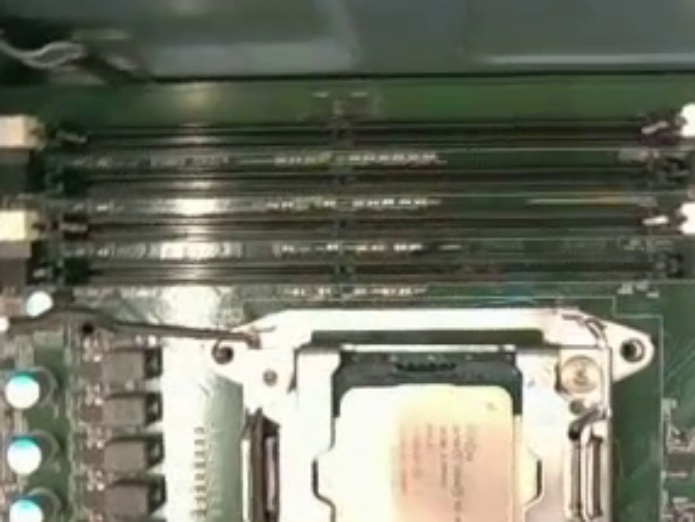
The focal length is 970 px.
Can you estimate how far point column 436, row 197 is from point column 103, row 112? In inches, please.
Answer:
3.2 inches.
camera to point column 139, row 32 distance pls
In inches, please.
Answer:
8.1 inches.
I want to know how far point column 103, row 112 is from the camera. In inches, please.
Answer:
9.2 inches.
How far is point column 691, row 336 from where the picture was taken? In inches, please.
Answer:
8.6 inches.
